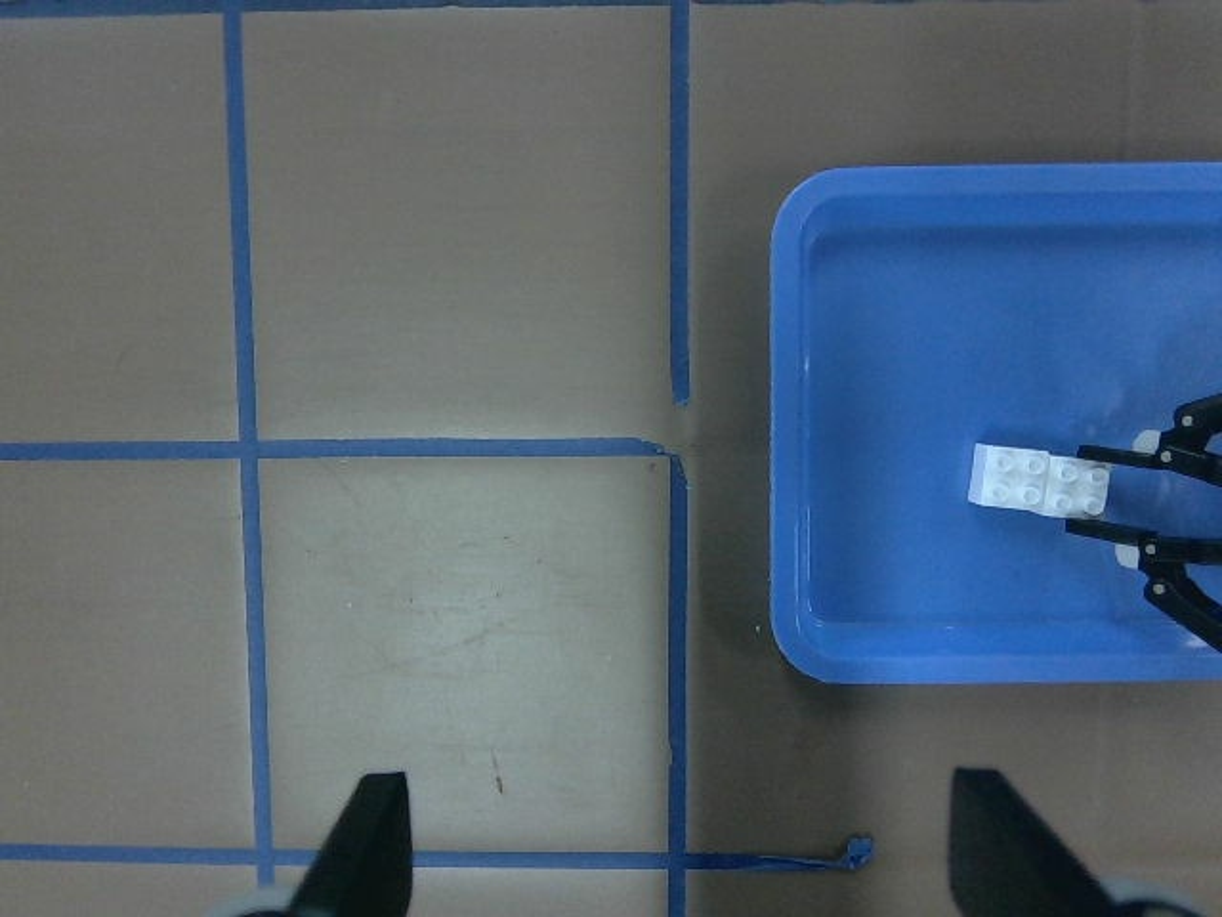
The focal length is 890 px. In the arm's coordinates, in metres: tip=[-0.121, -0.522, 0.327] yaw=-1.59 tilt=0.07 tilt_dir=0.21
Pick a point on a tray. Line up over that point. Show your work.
Tray: pixel (793, 383)
Spot straight below the gripper: (653, 537)
Gap right in the image: about 0.072 m
Gap up in the image: about 0.083 m
Image right, in the arm's axes = (cos(yaw), sin(yaw)) = (cos(-1.59), sin(-1.59)) = (-0.019, -1.000)
Image up, in the arm's axes = (-sin(yaw), cos(yaw)) = (1.000, -0.019)
Move = gap right * image right + gap up * image up = 0.072 * (-0.019, -1.000) + 0.083 * (1.000, -0.019) = (0.082, -0.074) m
New position = tip + move = (-0.121, -0.522) + (0.082, -0.074) = (-0.039, -0.596) m
Distance to move = sqrt(0.082^2 + (-0.074)^2) = 0.110 m
Lined up before moving (within 0.02 m)? 0.110 >= 0.02, so no
